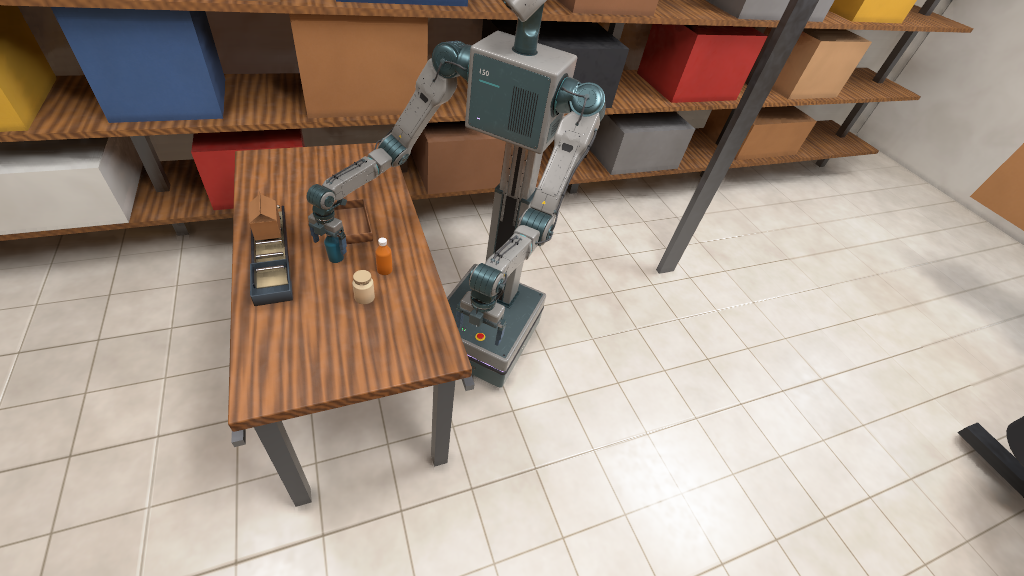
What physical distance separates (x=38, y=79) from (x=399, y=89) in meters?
1.590

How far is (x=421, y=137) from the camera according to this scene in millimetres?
2807

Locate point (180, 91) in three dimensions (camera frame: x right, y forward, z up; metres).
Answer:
(-1.481, 2.129, 0.878)

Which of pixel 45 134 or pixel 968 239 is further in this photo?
pixel 968 239

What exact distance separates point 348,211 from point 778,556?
7.617 feet

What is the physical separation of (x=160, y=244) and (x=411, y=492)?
6.852 feet

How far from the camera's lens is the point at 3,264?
2499mm

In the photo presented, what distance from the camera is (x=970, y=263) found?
3.780 meters

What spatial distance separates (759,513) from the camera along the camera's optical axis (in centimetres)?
214.0

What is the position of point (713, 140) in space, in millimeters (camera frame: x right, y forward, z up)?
(1667, 3940, 1220)

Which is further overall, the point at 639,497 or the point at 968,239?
the point at 968,239

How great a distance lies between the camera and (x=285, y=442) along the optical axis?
154.6 centimetres

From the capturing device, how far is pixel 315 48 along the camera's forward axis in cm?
216.5

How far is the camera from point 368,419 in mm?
2189

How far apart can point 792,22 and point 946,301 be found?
8.583ft

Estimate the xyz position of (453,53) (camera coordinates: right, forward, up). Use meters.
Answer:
(-0.185, 1.507, 0.742)

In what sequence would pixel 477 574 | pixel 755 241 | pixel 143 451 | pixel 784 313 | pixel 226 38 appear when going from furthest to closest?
pixel 755 241
pixel 784 313
pixel 226 38
pixel 143 451
pixel 477 574

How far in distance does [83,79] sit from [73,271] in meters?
0.982

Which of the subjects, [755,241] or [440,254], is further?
[755,241]

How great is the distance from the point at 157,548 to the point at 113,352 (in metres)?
1.007

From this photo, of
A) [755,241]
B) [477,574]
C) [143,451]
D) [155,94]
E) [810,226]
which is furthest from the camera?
[810,226]

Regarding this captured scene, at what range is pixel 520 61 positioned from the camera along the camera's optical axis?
141.0cm

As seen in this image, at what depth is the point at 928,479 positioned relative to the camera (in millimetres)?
2380
